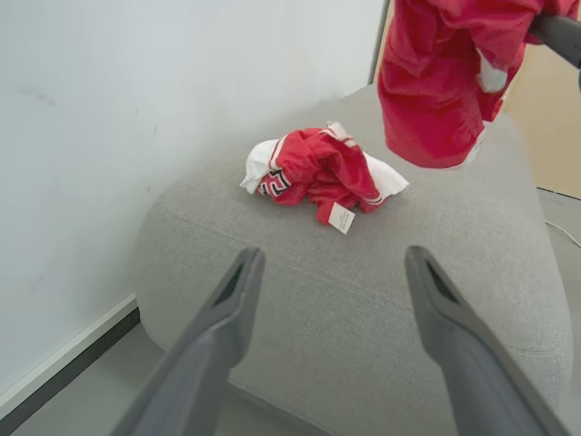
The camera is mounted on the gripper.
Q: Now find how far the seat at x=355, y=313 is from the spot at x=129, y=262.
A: Roughly 44.5 centimeters
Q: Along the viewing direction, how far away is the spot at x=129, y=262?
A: Roughly 63.3 centimeters
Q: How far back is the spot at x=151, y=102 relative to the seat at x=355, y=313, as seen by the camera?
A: Roughly 20.5 centimeters
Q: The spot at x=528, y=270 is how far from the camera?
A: Roughly 37.6 centimeters
